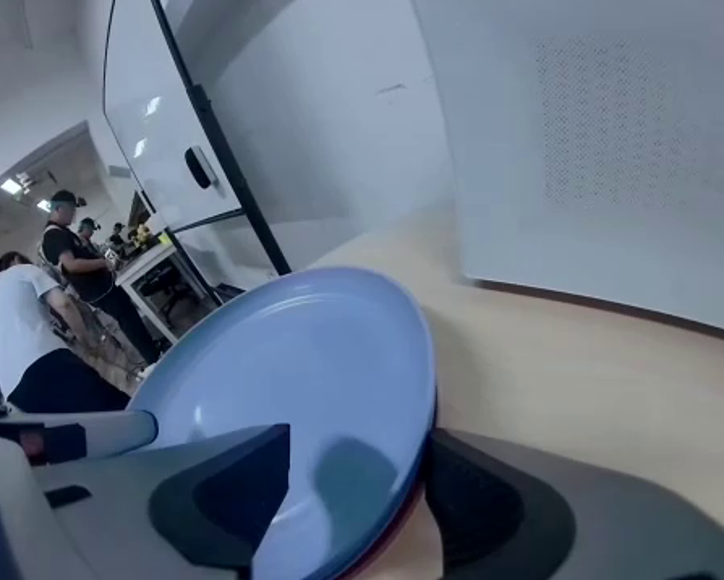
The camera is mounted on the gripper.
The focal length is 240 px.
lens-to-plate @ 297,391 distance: 13.5 centimeters
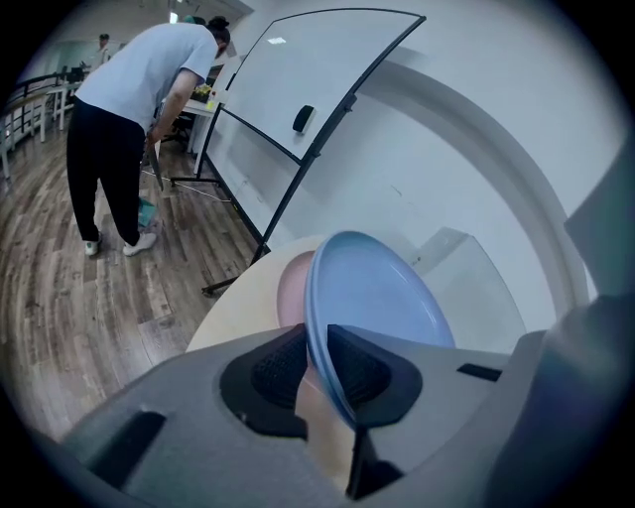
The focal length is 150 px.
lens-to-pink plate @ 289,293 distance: 20.3 centimeters
